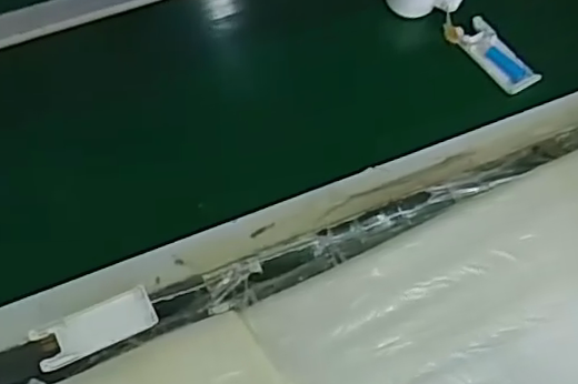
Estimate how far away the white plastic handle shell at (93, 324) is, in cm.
58.5
